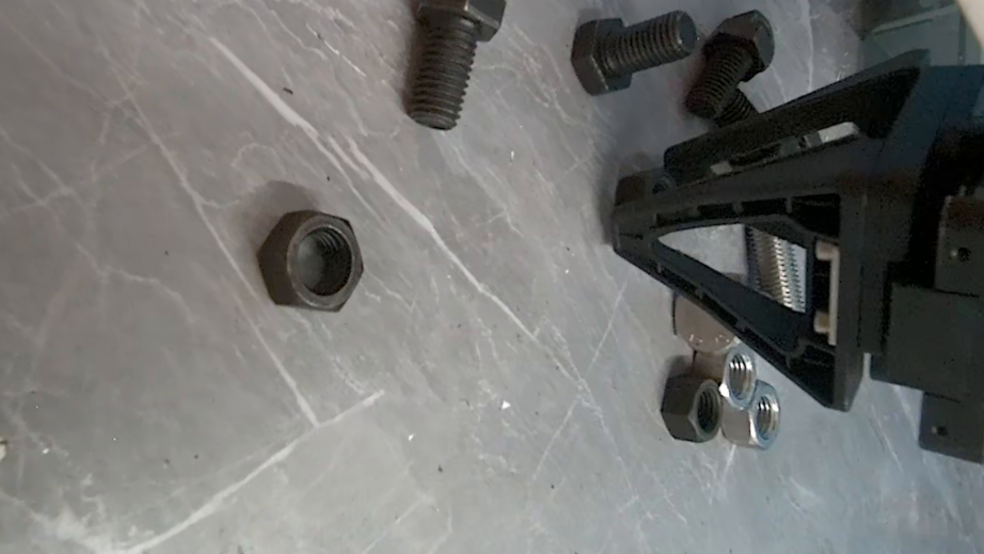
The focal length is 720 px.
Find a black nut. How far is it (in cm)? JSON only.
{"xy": [308, 254], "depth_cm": 17.0}
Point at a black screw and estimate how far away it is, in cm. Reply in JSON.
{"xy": [743, 45], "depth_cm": 26.7}
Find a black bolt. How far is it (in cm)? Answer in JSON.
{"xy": [615, 49], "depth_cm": 22.5}
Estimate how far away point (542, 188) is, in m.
0.224
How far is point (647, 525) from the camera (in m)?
0.253
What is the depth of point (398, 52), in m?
0.191
